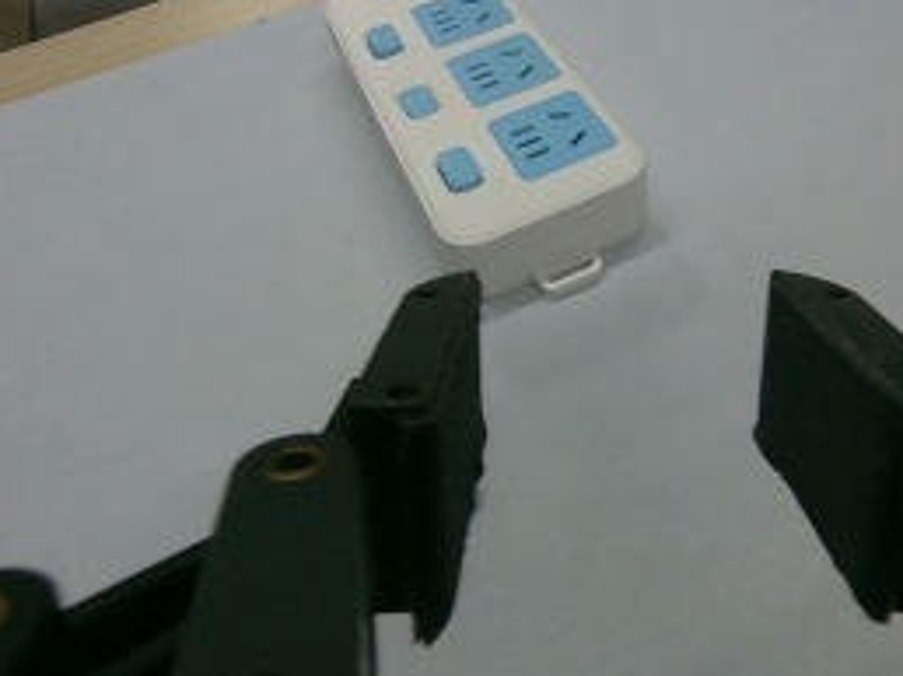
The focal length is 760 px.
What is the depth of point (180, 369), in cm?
24.1
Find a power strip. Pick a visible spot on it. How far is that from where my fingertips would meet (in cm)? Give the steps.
Where the fingertips would meet: at (632, 324), depth ≈ 11.2 cm
Power strip: at (519, 159), depth ≈ 24.5 cm
Forward = object depth − fingertip depth = 24.5 − 11.2 = 13.3 cm
Right of the fingertips ≈ -2.4 cm
Down from the fingertips ≈ -4.5 cm
Total distance = √(forward² + right² + down²) = √(13.3² + (-2.4)² + (-4.5)²) = 14.2 cm
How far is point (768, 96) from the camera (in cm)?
29.8
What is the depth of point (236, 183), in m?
0.295
